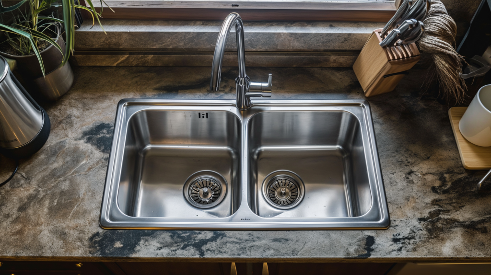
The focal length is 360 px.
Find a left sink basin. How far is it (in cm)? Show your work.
Position in the image: (178, 162)
Edge pixels: (113, 164), (239, 160)
Size in pixels = √((239 - 113)² + (164 - 160)²) = 126 px
Real size ≈ 37.3 cm
Distance from the camera = focal length · real size / size in pixels = 360 · 37.3 / 126 = 106.6 cm
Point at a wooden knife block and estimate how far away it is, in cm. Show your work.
Position in the image: (383, 65)
Edge pixels: (358, 81), (415, 44)
Size in pixels = √((415 - 358)² + (81 - 44)²) = 68 px
Real size ≈ 18.6 cm
Distance from the camera = focal length · real size / size in pixels = 360 · 18.6 / 68 = 98.5 cm
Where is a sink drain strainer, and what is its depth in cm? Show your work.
Position in the image: (204, 189)
Edge pixels: (184, 193), (226, 185)
Size in pixels = √((226 - 184)² + (193 - 185)²) = 43 px
Real size ≈ 12.5 cm
Distance from the camera = focal length · real size / size in pixels = 360 · 12.5 / 43 = 104.7 cm
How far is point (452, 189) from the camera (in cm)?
87.6
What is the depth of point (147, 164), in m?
1.07
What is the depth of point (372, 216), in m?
0.84
